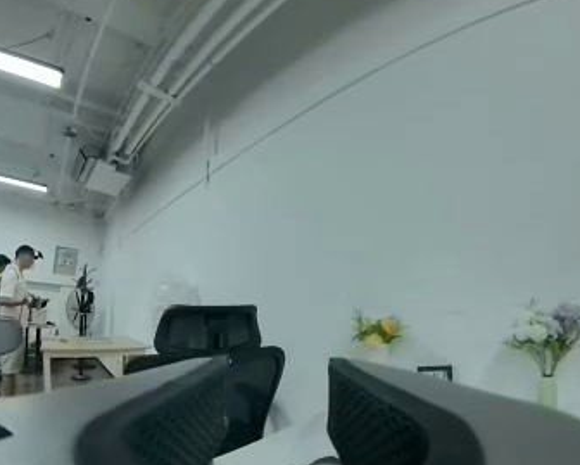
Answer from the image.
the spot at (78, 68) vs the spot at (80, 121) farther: the spot at (80, 121)
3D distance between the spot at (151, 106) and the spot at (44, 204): 13.9 ft
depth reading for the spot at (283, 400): 3.7 ft
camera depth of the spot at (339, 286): 3.5 ft
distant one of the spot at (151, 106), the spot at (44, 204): the spot at (44, 204)
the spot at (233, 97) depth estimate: 6.6 ft
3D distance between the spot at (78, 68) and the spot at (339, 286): 11.5 ft
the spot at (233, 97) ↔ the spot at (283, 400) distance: 7.2 ft
